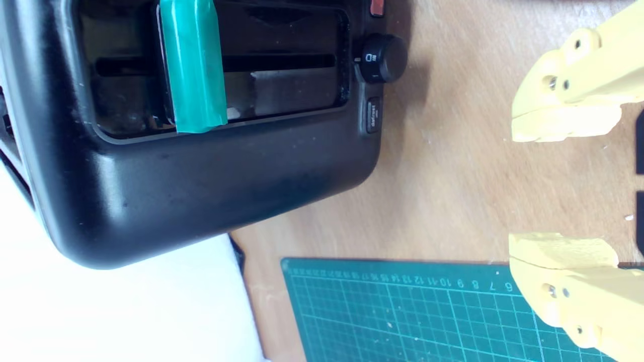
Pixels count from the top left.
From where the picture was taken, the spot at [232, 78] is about 215 millimetres away.
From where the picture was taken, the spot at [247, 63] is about 219 millimetres away.
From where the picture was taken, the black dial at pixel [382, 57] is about 268 millimetres away.
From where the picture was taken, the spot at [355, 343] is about 467 millimetres away.
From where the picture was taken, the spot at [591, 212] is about 252 millimetres away.
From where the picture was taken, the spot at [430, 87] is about 318 millimetres away.
